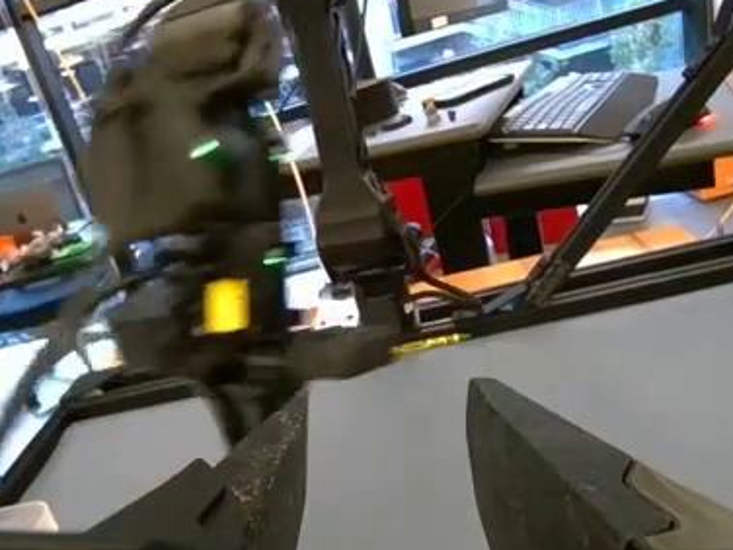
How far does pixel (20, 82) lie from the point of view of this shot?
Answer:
about 3118 millimeters
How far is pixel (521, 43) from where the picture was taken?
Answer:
about 3276 millimeters
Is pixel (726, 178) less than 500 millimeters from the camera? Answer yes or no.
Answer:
no
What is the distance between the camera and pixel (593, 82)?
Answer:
about 1165 millimeters
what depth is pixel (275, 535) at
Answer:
about 74 millimeters
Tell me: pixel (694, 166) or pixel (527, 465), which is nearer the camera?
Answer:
pixel (527, 465)
